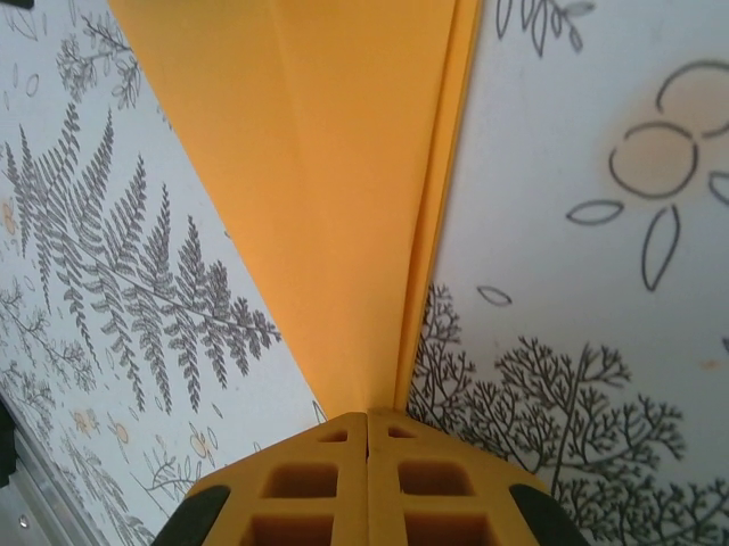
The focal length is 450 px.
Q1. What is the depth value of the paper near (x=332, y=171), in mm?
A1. 85

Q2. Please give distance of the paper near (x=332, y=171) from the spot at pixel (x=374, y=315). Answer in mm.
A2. 29

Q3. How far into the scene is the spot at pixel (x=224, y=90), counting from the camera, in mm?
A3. 97

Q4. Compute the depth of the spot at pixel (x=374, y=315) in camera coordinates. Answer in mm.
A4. 87

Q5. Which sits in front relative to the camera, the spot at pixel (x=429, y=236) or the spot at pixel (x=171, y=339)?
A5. spot at pixel (x=429, y=236)

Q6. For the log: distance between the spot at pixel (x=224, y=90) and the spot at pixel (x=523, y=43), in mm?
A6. 64

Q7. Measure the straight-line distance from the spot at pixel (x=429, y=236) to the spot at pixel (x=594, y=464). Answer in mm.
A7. 44

